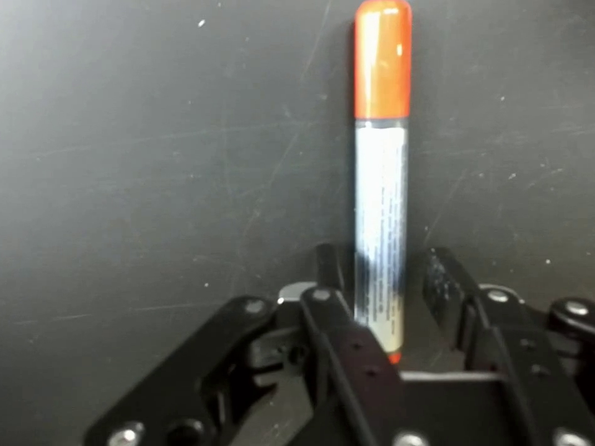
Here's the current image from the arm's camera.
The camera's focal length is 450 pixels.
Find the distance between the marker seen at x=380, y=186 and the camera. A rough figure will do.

Around 0.16 metres

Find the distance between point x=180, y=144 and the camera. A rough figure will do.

Around 0.17 metres

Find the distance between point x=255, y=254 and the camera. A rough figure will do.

Around 0.18 metres

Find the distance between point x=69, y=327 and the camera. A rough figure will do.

Around 0.18 metres

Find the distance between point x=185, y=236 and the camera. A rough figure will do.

Around 0.17 metres

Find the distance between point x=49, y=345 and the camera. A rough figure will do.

Around 0.19 metres

